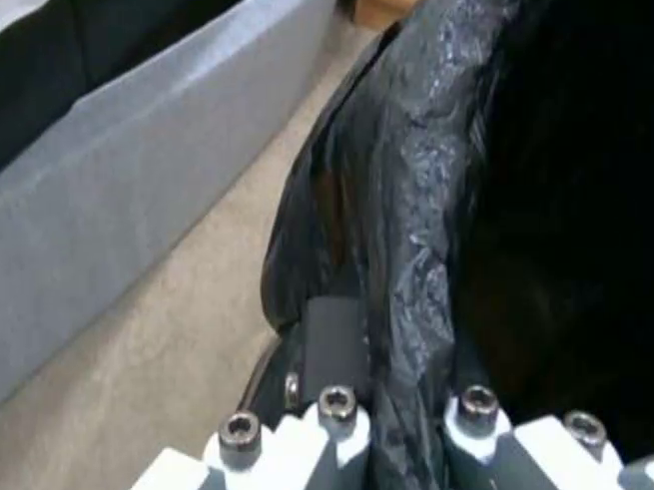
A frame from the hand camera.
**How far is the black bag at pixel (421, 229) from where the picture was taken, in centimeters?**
10.1cm

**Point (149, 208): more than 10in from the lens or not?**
Yes

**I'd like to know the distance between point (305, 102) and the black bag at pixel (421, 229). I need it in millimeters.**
807mm

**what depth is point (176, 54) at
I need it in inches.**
21.4in

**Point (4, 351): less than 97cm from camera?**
Yes

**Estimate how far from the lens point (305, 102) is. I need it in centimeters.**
88.4cm

